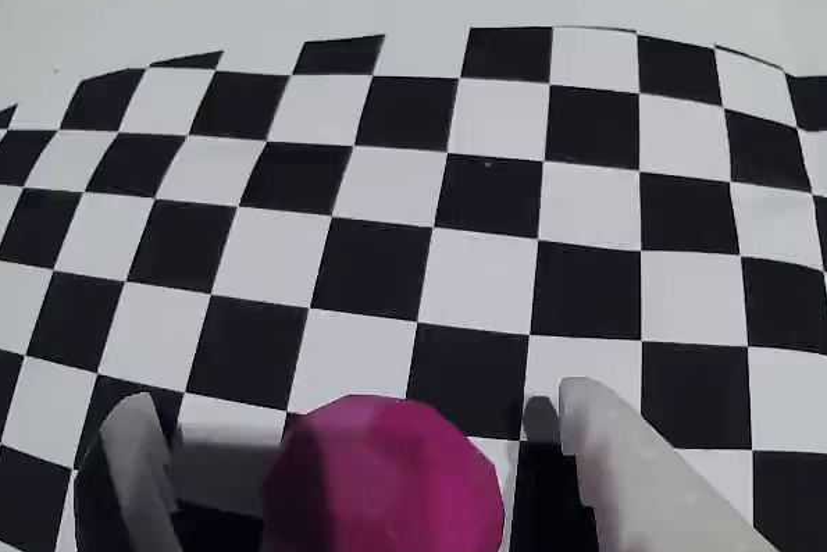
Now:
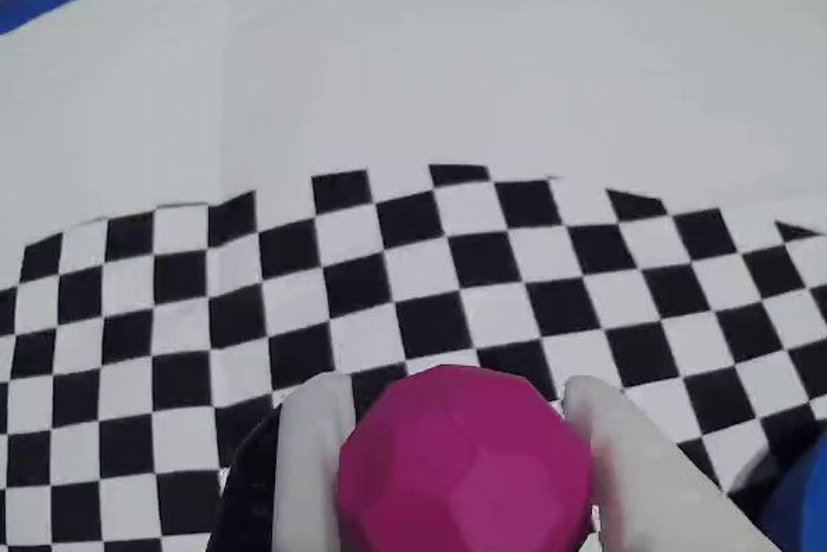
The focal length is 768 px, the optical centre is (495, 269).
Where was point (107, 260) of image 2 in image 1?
[644, 89]
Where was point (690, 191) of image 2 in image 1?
out of view
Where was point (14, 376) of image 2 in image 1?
[443, 220]
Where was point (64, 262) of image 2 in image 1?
[558, 68]
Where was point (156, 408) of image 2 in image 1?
[751, 341]
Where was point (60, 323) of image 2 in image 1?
[552, 157]
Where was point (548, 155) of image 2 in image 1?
out of view
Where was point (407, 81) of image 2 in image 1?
out of view
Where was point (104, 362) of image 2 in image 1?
[648, 242]
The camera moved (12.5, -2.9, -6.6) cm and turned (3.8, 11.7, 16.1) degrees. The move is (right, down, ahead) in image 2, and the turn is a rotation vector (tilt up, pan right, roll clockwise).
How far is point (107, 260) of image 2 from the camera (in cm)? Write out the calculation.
Match in image 1: (644, 89)
Lens distortion: too large to triangulate
Depth by eye ≈ 23.6 cm
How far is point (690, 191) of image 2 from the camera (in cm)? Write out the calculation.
Match in image 1: out of view, so can't triangulate
Depth by eye ≈ 26.8 cm
